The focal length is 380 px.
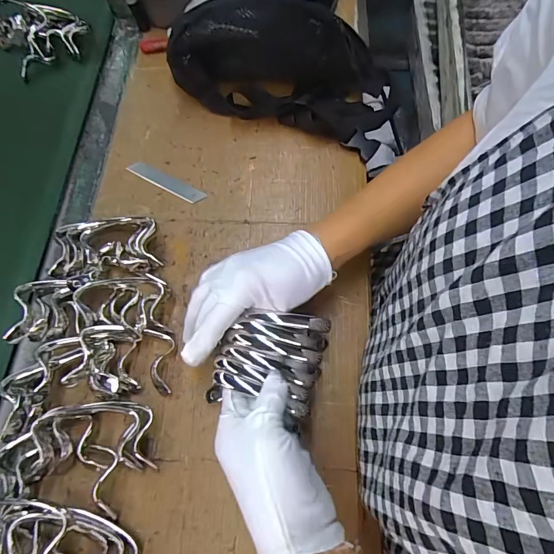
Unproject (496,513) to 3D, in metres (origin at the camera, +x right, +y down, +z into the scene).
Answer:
(0.085, 0.091, 0.148)

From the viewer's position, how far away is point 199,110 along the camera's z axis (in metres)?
0.493

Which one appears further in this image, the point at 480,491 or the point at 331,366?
the point at 331,366

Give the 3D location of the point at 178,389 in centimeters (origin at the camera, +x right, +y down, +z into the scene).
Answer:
(-9.4, 10.7, 36.2)

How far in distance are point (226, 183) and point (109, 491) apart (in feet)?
1.086

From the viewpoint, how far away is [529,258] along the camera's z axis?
0.166 metres

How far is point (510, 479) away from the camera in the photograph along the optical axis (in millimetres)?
143

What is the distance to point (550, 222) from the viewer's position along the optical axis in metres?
0.158

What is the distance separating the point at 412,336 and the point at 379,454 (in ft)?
0.298

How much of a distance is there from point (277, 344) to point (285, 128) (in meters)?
0.288

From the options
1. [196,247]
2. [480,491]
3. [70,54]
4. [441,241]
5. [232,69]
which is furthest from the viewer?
[70,54]

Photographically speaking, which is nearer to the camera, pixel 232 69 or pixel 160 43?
pixel 232 69

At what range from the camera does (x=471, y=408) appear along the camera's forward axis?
179mm

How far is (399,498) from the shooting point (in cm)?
21.0

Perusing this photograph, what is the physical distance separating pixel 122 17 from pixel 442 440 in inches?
26.05

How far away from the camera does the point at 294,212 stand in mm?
432

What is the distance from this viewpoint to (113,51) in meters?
0.539

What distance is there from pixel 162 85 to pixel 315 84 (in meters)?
0.202

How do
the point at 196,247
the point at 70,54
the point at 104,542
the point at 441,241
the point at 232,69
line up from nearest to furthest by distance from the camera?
the point at 441,241
the point at 104,542
the point at 196,247
the point at 232,69
the point at 70,54

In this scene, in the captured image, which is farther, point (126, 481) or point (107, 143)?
point (107, 143)

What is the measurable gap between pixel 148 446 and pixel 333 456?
0.165 meters

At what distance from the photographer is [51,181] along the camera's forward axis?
33.53 inches

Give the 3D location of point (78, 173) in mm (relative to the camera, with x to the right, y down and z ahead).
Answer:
(-240, -125, 461)
